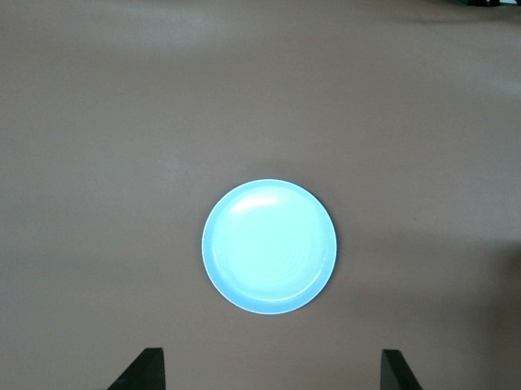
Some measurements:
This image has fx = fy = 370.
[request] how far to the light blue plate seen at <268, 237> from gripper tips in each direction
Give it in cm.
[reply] 2.8 cm left, 2.3 cm up, 35.5 cm forward
